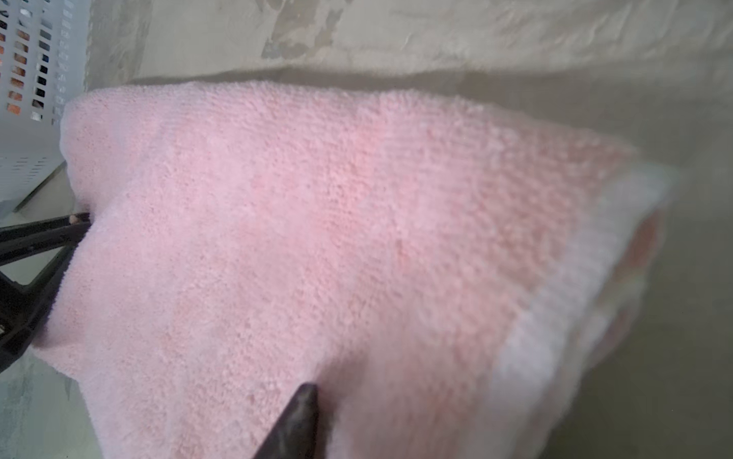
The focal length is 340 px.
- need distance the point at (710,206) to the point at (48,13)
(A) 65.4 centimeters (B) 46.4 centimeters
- B
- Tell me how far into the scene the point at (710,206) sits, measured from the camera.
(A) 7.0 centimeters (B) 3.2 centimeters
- A
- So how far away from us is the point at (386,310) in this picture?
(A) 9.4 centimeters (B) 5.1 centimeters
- A
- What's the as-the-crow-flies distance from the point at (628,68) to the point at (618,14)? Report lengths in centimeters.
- 1.4 centimeters.
